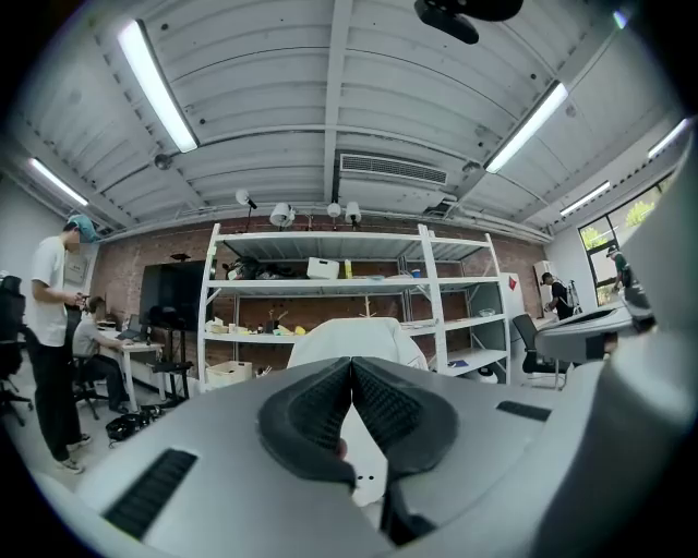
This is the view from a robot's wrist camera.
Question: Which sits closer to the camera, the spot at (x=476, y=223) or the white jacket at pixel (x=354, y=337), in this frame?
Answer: The white jacket at pixel (x=354, y=337).

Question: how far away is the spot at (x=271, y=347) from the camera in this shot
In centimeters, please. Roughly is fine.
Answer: 163 cm.

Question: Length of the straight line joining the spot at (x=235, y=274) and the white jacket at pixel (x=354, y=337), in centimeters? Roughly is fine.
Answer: 120 cm.

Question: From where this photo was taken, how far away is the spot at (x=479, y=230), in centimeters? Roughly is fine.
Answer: 247 cm.

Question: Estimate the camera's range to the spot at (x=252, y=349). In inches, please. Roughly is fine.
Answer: 63 in.

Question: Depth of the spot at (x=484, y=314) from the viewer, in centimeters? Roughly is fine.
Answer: 147 cm.

